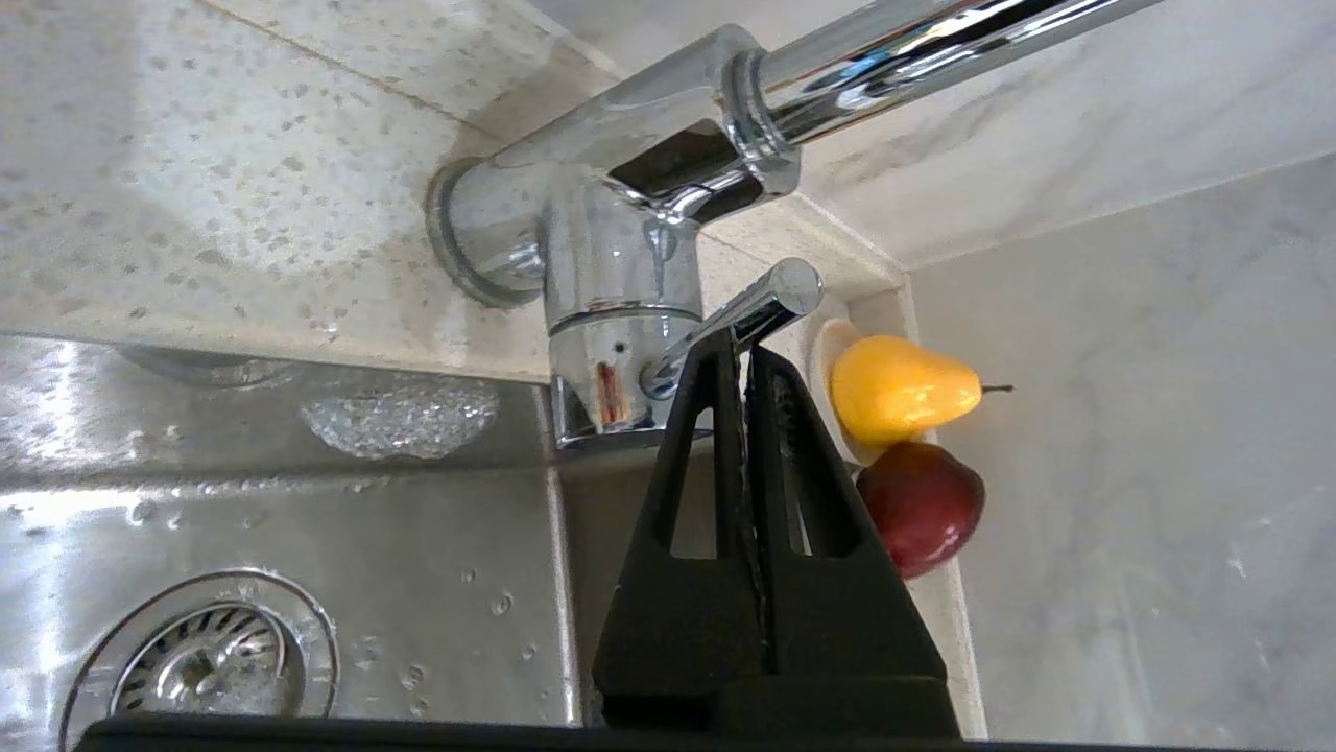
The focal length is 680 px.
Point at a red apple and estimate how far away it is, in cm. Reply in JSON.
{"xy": [921, 487], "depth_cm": 44.7}
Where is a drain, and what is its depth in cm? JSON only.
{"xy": [220, 649], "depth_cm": 35.5}
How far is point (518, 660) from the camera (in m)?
0.509
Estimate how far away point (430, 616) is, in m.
0.459
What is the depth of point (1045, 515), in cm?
48.4
